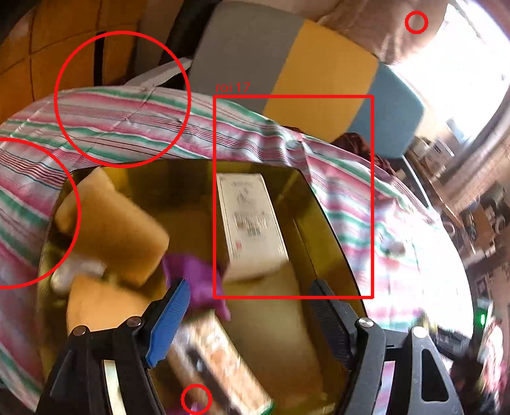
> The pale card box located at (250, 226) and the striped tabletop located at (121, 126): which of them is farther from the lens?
The striped tabletop is the more distant one.
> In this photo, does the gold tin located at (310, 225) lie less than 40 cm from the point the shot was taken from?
yep
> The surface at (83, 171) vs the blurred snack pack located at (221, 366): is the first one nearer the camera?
nope
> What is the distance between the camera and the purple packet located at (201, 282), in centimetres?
Maybe 14.1 cm.
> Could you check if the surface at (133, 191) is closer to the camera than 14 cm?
nope
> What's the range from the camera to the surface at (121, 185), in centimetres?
Looks like 17.7 cm.
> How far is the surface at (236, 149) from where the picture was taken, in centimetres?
30.4 cm from the camera.
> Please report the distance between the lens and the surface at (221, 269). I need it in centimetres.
Estimated at 17.0 cm.
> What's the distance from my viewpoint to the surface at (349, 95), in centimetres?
Roughly 70.5 cm.
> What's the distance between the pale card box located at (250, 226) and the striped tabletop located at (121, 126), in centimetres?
approx 27.7 cm
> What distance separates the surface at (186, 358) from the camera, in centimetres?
Depth: 10.5 cm.
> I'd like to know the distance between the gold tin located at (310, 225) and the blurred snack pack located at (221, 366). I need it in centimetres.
Straight line: 16.5 cm.
